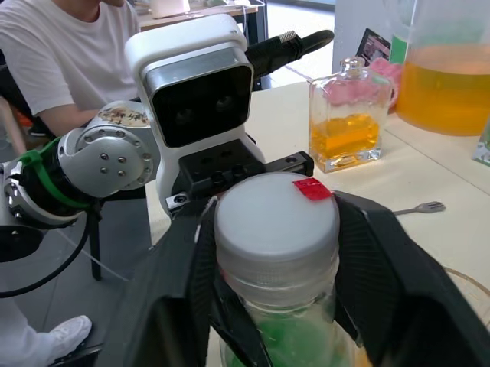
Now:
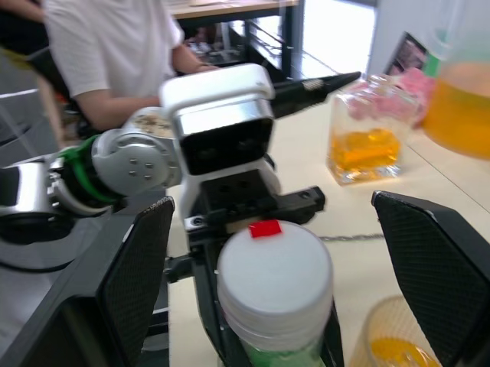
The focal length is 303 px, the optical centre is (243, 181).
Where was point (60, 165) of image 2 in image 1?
[20, 170]
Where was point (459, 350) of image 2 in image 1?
on the gripper
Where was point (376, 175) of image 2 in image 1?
[358, 159]
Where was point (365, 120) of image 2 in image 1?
[342, 105]
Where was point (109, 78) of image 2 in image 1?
[72, 93]
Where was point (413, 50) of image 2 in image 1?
[376, 45]
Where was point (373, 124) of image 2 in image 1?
[350, 108]
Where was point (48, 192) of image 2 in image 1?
[10, 202]
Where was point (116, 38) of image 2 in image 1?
[77, 51]
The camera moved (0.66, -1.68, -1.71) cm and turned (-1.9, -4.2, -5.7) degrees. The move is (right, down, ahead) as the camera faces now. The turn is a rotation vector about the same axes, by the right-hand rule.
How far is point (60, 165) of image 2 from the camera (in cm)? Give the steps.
Match in image 1: (20, 170)
Lens distortion: small
With the camera's turn undone = (20, 170) rotated by (1.9, 4.2, 5.7) degrees = (54, 141)
Shift in y = 141 - 165 = -24 px
Pixels from centre = 141 - 181 = -40 px
Depth = (focal length * move down - pixels from centre * move ahead) / shift = (303 * (-1.68) - (-40) * (-1.71)) / (-24) = (-509.04 - 68.4) / (-24) = -577.44 / (-24) = 24.1 cm
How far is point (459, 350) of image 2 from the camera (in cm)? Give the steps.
Match in image 1: it moves with the camera, so can't triangulate
Estimated depth: about 6.5 cm
